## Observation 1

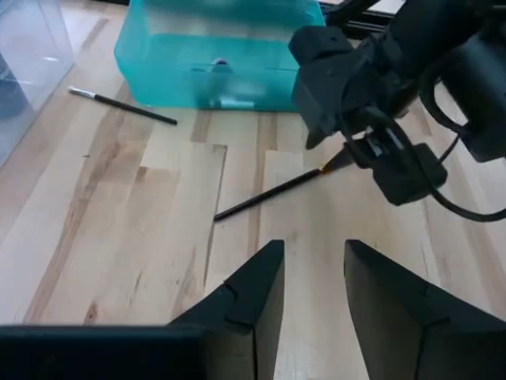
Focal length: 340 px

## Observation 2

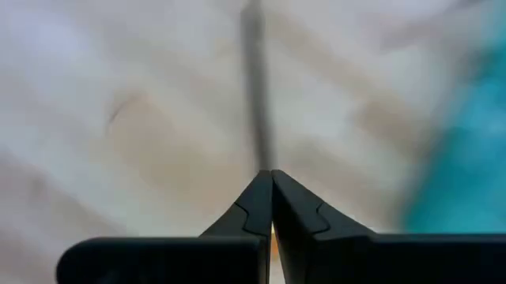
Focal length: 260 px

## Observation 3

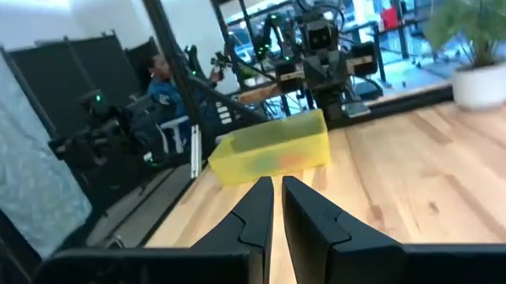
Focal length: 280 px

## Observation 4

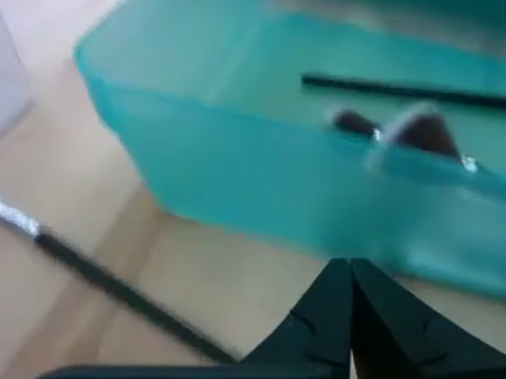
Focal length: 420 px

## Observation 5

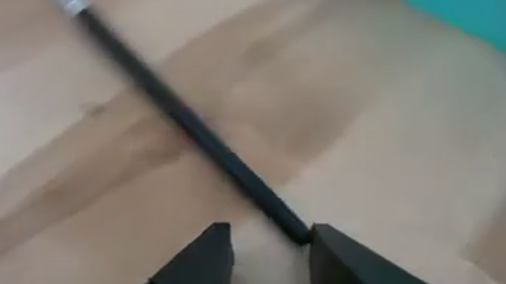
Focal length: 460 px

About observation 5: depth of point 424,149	14 cm
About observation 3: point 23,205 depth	206 cm
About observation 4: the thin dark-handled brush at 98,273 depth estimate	16 cm
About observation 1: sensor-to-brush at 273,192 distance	36 cm
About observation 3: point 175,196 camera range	67 cm
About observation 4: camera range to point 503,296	14 cm
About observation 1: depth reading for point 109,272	30 cm
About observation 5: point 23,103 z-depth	10 cm
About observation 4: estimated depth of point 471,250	13 cm
